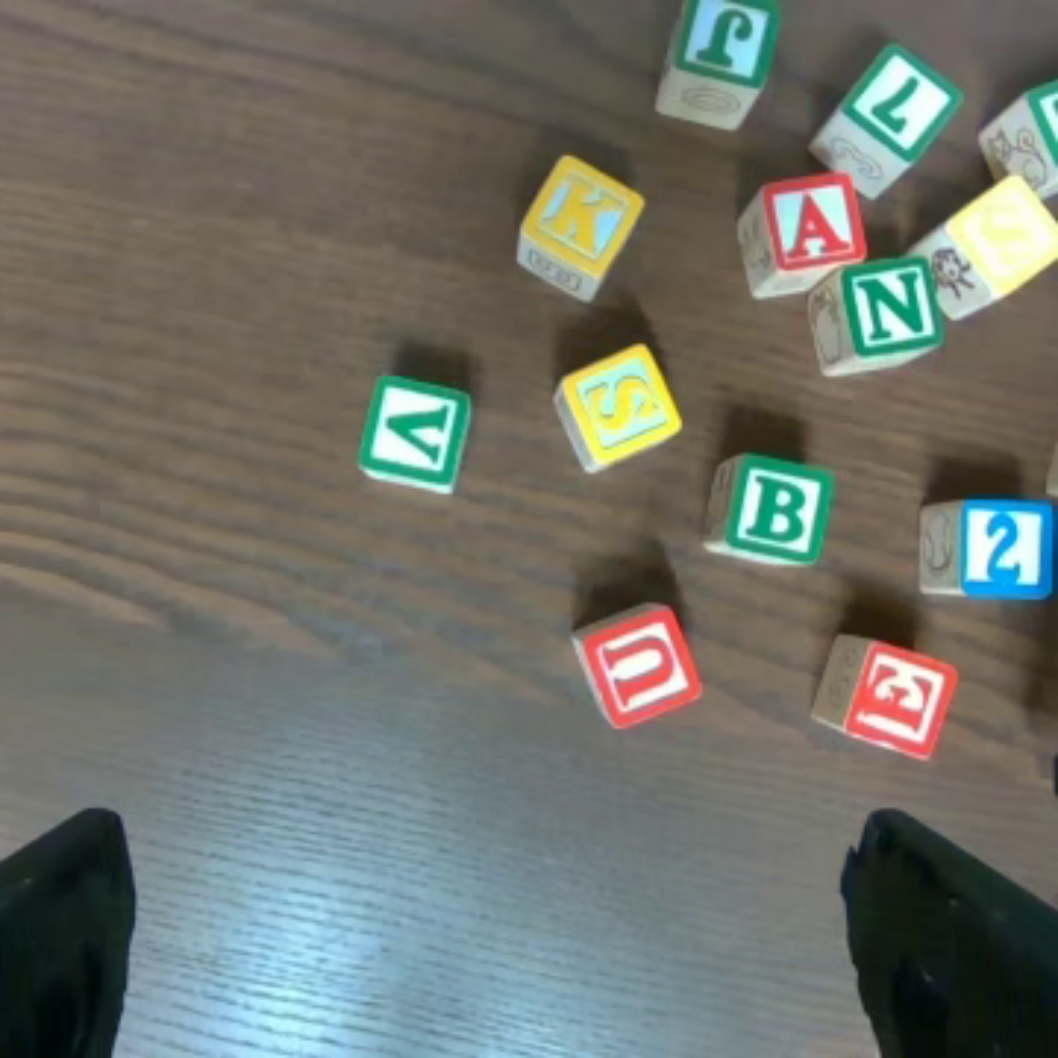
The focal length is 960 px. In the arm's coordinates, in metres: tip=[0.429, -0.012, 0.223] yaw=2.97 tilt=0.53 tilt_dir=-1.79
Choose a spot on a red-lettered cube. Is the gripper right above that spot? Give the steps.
Red-lettered cube: at (636, 656)
Where the gripper would land: (461, 676)
Offset right in the image: about 0.053 m
Offset up in the image: about 0.009 m
Image right, in the arm's axes = (cos(yaw), sin(yaw)) = (cos(2.97), sin(2.97)) = (-0.985, 0.171)
Image up, in the arm's axes = (-sin(yaw), cos(yaw)) = (-0.171, -0.985)
Move = offset right * image right + offset up * image up = 0.053 * (-0.985, 0.171) + 0.009 * (-0.171, -0.985) = (-0.054, 0.000) m
Goal = tip + move = (0.429, -0.012) + (-0.054, 0.000) = (0.375, -0.012) m
Distance to move = sqrt((-0.054)^2 + 0.000^2) = 0.054 m
Lined up (within 0.02 m)? 0.054 >= 0.02, so no
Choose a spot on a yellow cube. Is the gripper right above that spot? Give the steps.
Yellow cube: at (615, 409)
Where the gripper would land: (461, 676)
Offset right in the image: about 0.047 m
Offset up in the image: about 0.085 m
Image right, in the arm's axes = (cos(yaw), sin(yaw)) = (cos(2.97), sin(2.97)) = (-0.985, 0.171)
Image up, in the arm's axes = (-sin(yaw), cos(yaw)) = (-0.171, -0.985)
Move = offset right * image right + offset up * image up = 0.047 * (-0.985, 0.171) + 0.085 * (-0.171, -0.985) = (-0.061, -0.076) m
Goal = tip + move = (0.429, -0.012) + (-0.061, -0.076) = (0.368, -0.088) m
Distance to move = sqrt((-0.061)^2 + (-0.076)^2) = 0.097 m
Lined up (within 0.02 m)? 0.097 >= 0.02, so no
